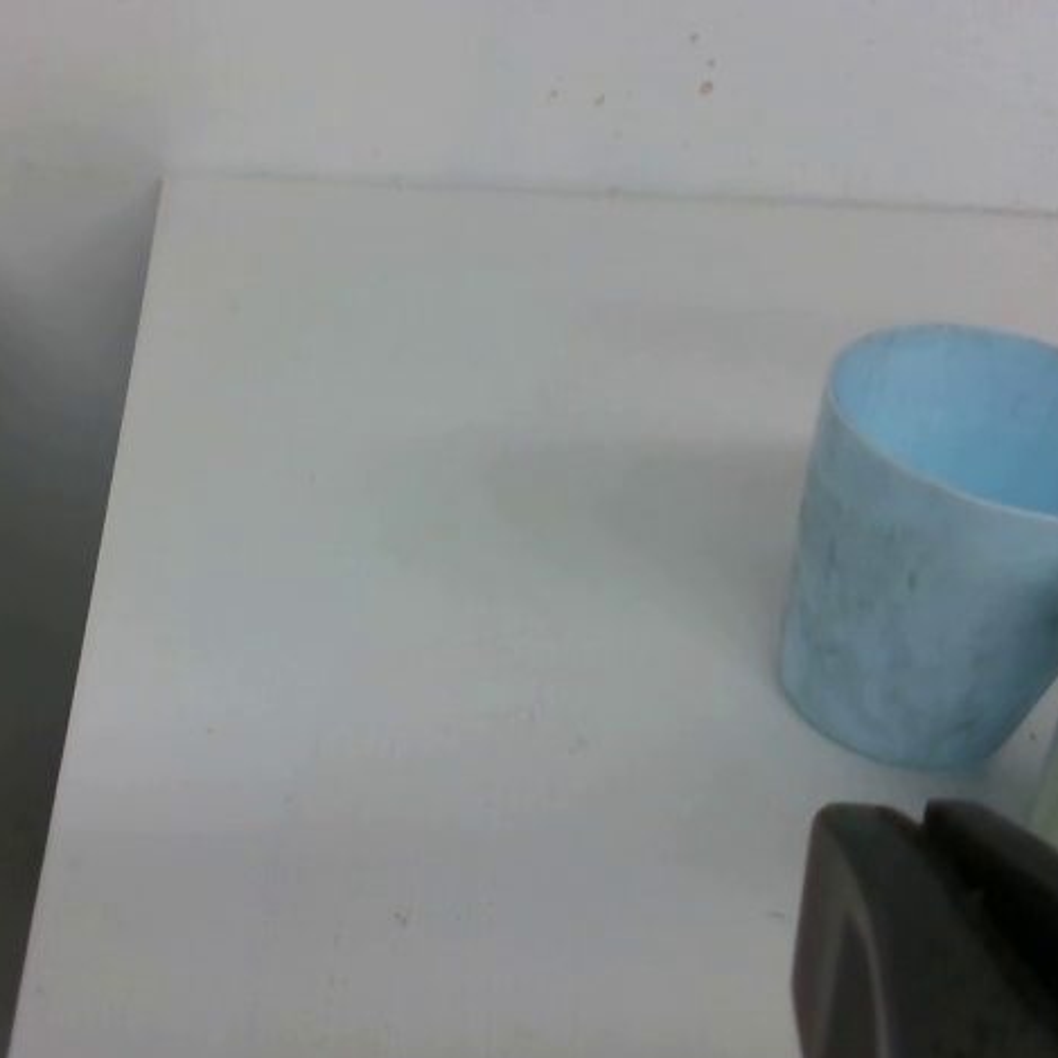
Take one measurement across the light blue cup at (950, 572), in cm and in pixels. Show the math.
True span ≈ 10.8 cm
Edges: (922, 765), (986, 332)
Span in pixels = √((986 − 922)² + (765 − 332)²) = 438 px
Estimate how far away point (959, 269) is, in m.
0.57
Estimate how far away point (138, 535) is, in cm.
39.7
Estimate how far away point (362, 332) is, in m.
0.49
